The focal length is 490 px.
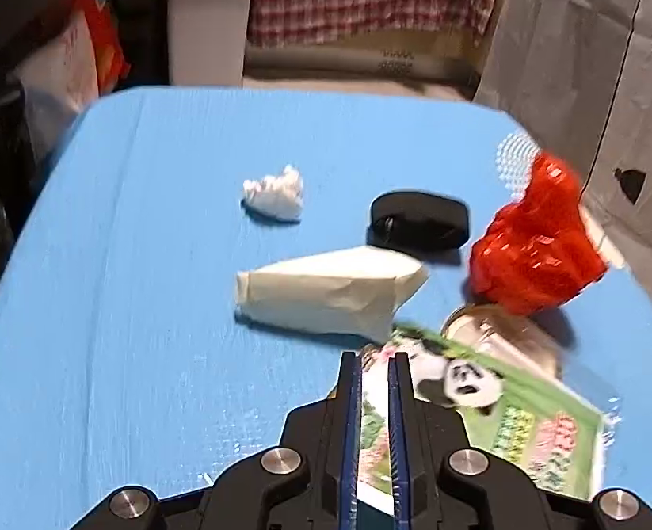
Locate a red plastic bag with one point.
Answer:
(535,248)

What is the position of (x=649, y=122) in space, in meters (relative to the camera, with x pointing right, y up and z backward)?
(0.473, 0.209, -0.581)

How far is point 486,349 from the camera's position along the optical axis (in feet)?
0.848

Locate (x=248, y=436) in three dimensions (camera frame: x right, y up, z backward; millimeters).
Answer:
(-39, -82, -224)

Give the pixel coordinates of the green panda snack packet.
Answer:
(504, 418)

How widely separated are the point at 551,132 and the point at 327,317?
0.802m

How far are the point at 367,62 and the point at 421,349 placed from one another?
1.223 metres

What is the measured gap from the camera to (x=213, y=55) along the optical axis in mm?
936

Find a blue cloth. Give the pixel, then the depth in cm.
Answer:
[76,363], 23.5 cm

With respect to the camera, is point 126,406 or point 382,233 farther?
point 382,233

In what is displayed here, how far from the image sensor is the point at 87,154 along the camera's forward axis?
36.8 centimetres

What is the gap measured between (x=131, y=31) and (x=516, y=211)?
1.054m

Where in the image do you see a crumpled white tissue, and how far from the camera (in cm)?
(276,194), 32.7 cm

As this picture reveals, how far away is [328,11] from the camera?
1.078 meters

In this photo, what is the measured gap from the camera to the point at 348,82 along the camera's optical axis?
1.253 metres

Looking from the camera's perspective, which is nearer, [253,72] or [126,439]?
[126,439]

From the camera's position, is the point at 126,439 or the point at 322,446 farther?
the point at 126,439

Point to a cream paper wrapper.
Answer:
(329, 293)

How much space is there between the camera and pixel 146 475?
0.659ft

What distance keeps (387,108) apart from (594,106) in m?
0.467

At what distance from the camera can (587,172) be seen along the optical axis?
0.749 meters

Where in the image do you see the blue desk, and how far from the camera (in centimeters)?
(100,323), 25.6 centimeters

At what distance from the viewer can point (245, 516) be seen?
0.067 metres
